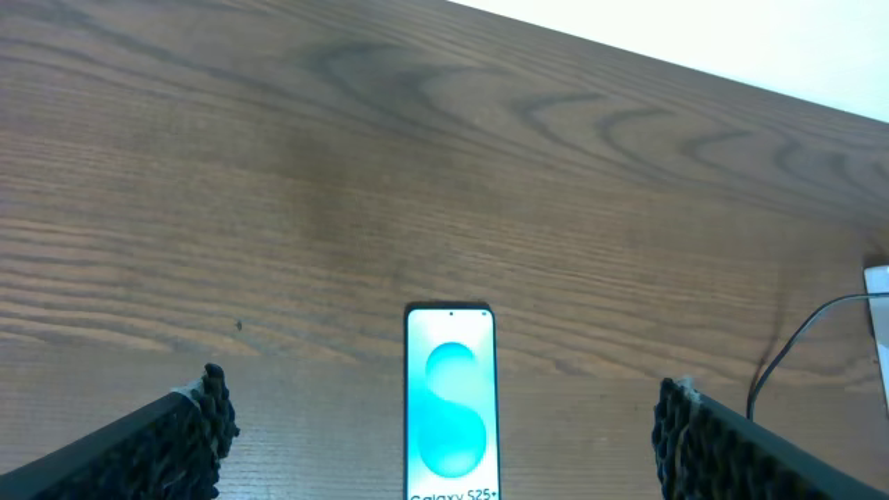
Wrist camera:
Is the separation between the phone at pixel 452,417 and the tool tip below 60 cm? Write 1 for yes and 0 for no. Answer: 1
